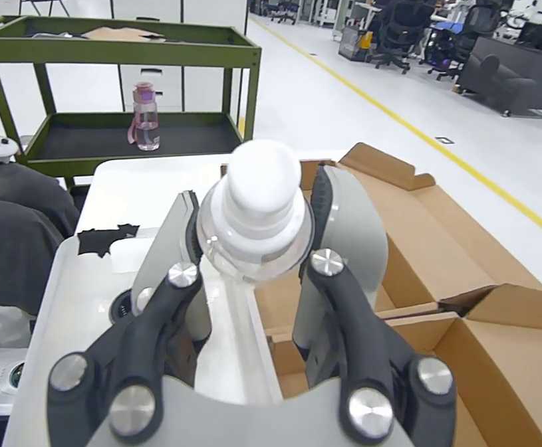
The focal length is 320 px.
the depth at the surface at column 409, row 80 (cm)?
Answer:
374.4 cm
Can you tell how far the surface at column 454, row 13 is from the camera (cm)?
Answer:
412.6 cm
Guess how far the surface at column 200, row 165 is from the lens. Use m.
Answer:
0.663 m
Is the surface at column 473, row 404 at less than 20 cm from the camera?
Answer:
no
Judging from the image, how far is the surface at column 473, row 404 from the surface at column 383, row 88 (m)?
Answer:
3.575 m
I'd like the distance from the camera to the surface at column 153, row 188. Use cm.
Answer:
59.4 cm
